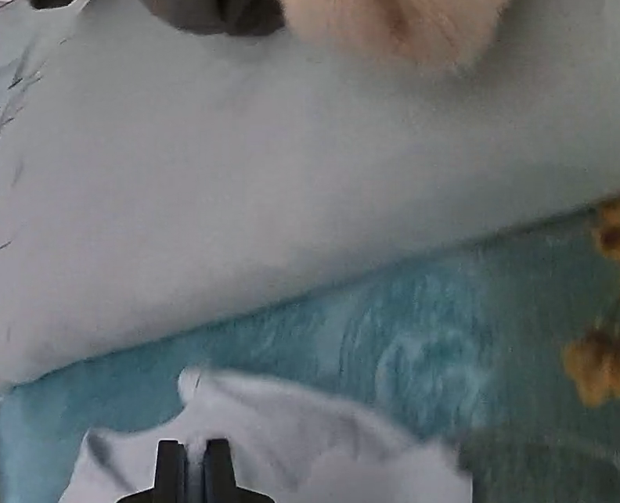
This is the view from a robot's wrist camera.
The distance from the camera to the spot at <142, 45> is 30.5 centimetres.
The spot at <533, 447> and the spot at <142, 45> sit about 32.7 centimetres from each other.
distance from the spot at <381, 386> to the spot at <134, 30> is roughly 29.7 centimetres
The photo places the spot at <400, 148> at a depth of 16.8 centimetres.
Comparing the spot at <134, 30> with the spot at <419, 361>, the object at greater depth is the spot at <134, 30>.
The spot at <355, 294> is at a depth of 21.9 centimetres.
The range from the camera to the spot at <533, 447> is 15.7 centimetres.
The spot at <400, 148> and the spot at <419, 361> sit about 8.6 centimetres from each other.
